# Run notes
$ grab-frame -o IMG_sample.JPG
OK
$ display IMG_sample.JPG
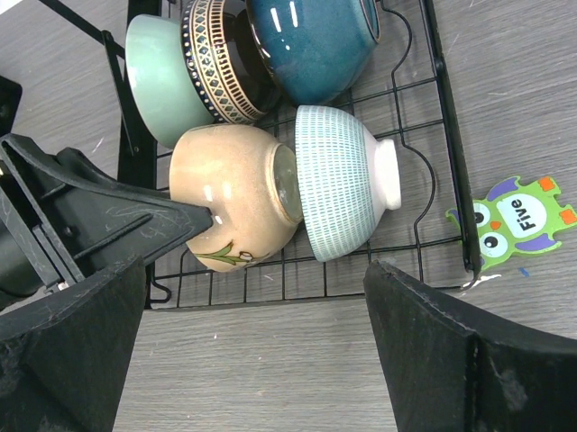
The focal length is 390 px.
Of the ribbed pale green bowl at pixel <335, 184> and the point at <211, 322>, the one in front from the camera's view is the ribbed pale green bowl at pixel <335, 184>.
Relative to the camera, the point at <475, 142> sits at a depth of 310 mm.
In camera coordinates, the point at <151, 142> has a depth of 397 mm.
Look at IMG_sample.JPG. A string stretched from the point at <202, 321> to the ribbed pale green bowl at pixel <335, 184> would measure 212 mm.
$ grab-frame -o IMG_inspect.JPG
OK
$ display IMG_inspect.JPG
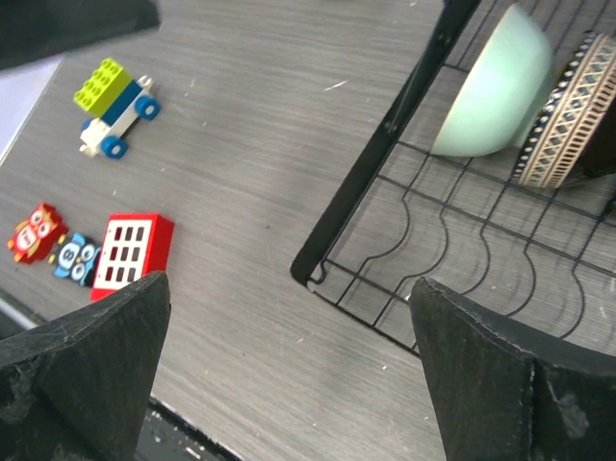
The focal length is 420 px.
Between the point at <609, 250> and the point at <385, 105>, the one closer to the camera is the point at <609, 250>.
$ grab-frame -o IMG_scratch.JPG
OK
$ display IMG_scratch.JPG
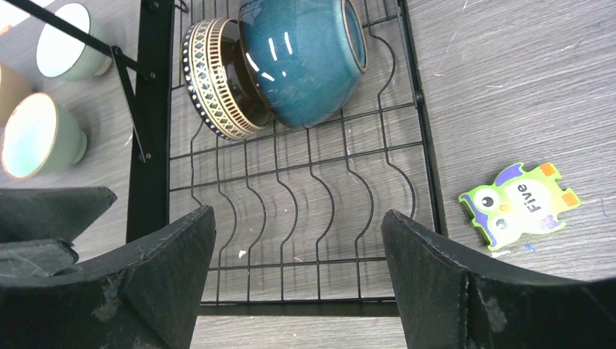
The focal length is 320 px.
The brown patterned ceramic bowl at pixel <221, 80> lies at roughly 245 mm from the camera.
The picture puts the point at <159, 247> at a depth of 94 mm.
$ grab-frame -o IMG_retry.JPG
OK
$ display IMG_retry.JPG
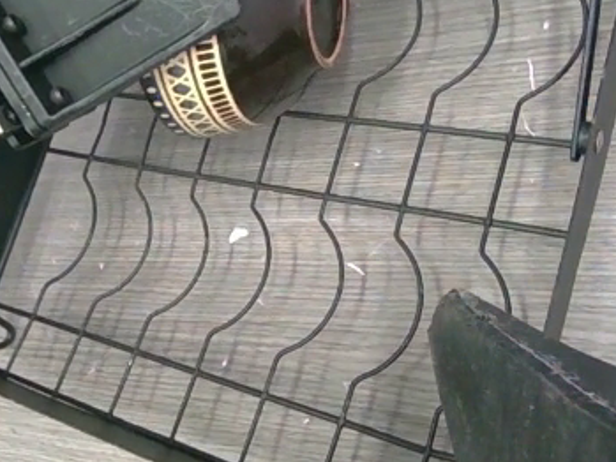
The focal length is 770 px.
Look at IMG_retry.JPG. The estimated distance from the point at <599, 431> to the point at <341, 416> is 244 mm.
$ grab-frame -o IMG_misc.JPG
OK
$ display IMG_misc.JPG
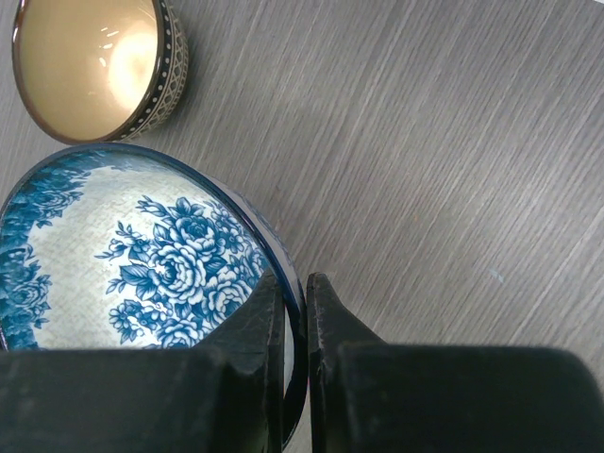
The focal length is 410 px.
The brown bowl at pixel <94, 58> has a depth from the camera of 273 mm.
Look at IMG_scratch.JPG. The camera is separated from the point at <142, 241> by 101 mm.
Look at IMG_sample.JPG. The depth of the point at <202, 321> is 368 mm.
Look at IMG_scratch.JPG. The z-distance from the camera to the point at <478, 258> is 88 mm.
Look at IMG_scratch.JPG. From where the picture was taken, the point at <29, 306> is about 49 mm away.
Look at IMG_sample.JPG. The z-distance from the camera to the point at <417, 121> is 328 mm.
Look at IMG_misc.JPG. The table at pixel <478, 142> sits 221 mm from the camera.
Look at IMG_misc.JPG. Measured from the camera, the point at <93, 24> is 265 mm away.
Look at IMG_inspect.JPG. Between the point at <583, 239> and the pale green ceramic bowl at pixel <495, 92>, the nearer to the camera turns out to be the pale green ceramic bowl at pixel <495, 92>.
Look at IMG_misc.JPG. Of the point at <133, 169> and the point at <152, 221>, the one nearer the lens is the point at <133, 169>.
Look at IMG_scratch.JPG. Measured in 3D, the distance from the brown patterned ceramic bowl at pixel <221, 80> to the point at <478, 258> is 218 mm.
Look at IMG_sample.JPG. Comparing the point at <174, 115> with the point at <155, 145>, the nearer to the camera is the point at <174, 115>.
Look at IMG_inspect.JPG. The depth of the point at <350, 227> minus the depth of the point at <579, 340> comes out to 85 mm.
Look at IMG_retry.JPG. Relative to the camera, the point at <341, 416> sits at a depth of 327 mm.
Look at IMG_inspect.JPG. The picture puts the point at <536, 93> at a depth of 287 mm.
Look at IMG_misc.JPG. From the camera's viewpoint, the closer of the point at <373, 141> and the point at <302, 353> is the point at <302, 353>.
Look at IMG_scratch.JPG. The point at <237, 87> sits 249 mm from the camera.
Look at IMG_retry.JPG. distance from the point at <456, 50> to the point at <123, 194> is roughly 189 mm
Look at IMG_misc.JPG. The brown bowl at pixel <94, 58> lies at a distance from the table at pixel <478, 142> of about 248 mm.
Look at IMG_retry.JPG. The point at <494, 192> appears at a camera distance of 326 mm.
